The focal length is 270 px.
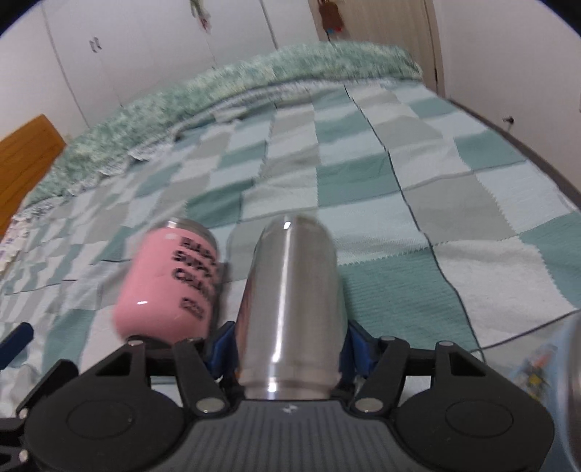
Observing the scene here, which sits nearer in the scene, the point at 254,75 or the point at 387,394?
the point at 387,394

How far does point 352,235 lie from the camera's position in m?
0.25

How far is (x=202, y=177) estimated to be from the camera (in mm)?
446

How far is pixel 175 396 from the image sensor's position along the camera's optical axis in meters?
0.17

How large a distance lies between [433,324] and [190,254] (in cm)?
19.0

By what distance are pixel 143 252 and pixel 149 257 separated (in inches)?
0.53

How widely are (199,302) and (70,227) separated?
0.65 m

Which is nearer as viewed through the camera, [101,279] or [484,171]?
[484,171]

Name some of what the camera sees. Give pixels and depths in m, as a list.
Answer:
- steel cylindrical bottle [291,301]: 0.112 m

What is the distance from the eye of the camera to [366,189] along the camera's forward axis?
0.29m

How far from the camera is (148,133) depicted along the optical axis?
737 millimetres

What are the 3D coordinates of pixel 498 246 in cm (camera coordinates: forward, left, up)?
(18.3, -17.7, 1.3)

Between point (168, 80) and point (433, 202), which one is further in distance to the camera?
point (168, 80)

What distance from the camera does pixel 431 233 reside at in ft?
0.72

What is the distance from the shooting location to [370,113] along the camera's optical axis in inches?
17.22

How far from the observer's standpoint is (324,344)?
0.330 feet

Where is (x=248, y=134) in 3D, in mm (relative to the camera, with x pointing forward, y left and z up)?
(541, 96, 280)

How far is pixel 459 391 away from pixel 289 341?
63 mm
